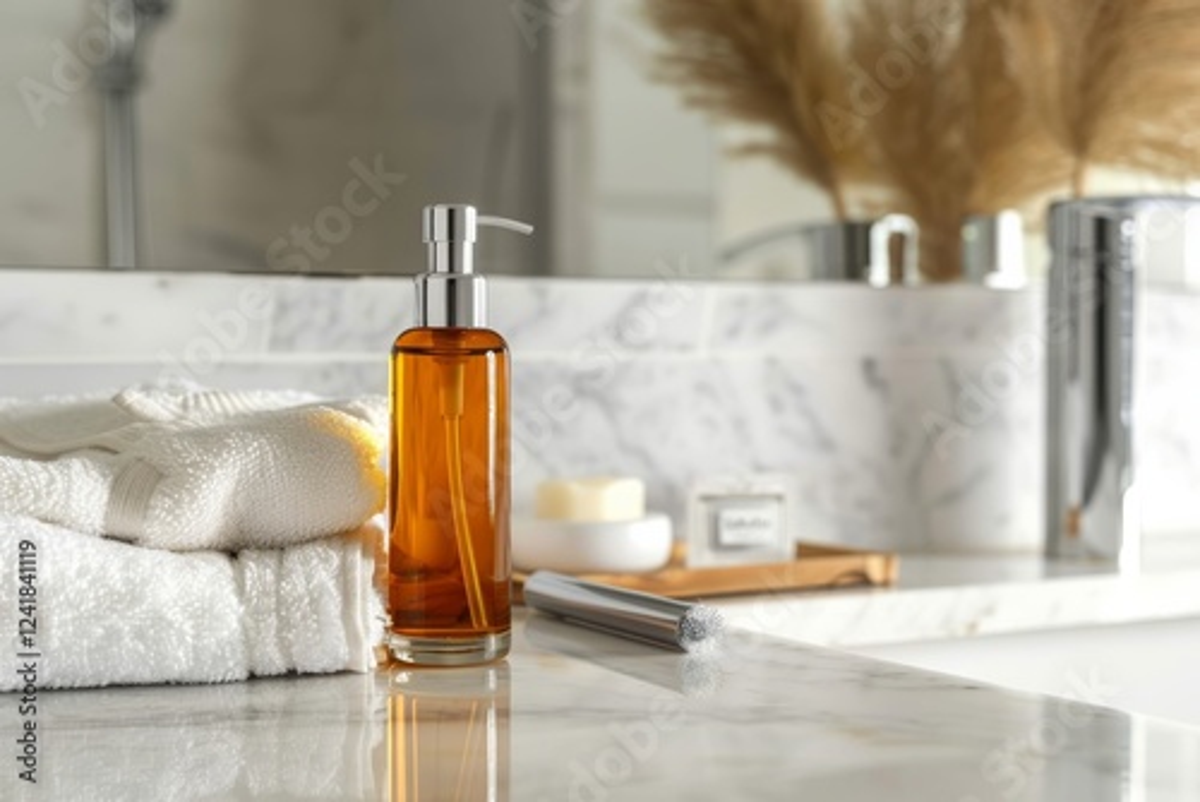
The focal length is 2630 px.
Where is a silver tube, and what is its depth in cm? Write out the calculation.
Position in the image: (625, 611)
Edges: (526, 589), (718, 632)
Span in pixels = √((718 − 526)² + (632 − 589)²) = 197 px
Actual span ≈ 8.7 cm
Distance from the camera = focal length × actual span / span in pixels = 2630 × 8.7 / 197 = 116.1 cm
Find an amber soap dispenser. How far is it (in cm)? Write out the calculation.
Position in the image: (452, 459)
Edges: (447, 661), (452, 205)
Span in pixels = √((452 − 447)² + (661 − 205)²) = 456 px
Actual span ≈ 19.0 cm
Distance from the camera = focal length × actual span / span in pixels = 2630 × 19.0 / 456 = 109.6 cm
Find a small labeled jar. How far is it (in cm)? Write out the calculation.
Position in the image: (740, 522)
Edges: (690, 531), (790, 510)
Span in pixels = √((790 − 690)² + (531 − 510)²) = 102 px
Actual span ≈ 5.6 cm
Distance from the camera = focal length × actual span / span in pixels = 2630 × 5.6 / 102 = 144.4 cm
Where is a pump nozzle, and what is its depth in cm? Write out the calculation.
Position in the image: (454, 267)
Edges: (447, 325), (464, 205)
Span in pixels = √((464 − 447)² + (325 − 205)²) = 121 px
Actual span ≈ 5.1 cm
Distance from the camera = focal length × actual span / span in pixels = 2630 × 5.1 / 121 = 110.9 cm
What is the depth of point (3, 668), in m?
1.032
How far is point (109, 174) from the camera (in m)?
1.373
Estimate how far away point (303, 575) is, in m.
1.072
